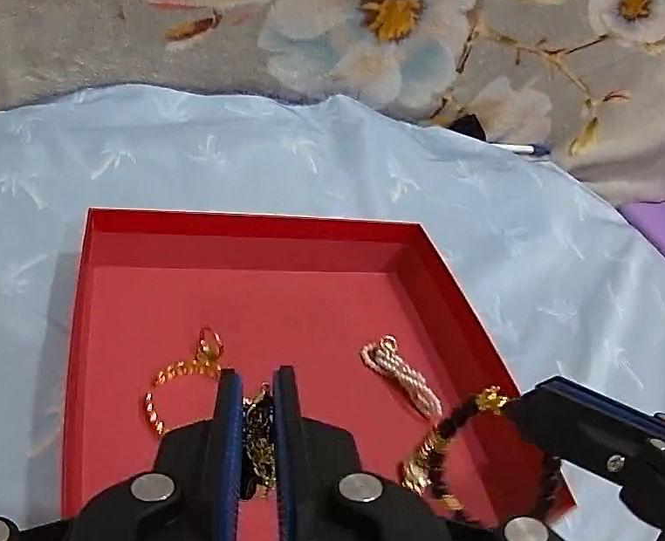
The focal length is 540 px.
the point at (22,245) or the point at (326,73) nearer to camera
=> point at (22,245)
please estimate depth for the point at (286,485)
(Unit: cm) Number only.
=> 8.3
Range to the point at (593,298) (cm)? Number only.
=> 48.8
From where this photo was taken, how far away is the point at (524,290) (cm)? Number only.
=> 46.4
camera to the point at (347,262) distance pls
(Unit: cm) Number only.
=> 40.9
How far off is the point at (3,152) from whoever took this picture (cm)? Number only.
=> 39.1
